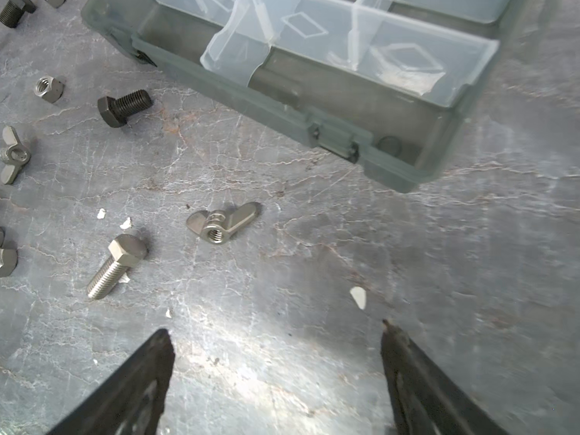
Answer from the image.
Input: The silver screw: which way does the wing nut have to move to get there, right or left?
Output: Left.
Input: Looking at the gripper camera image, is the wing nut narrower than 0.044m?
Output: Yes.
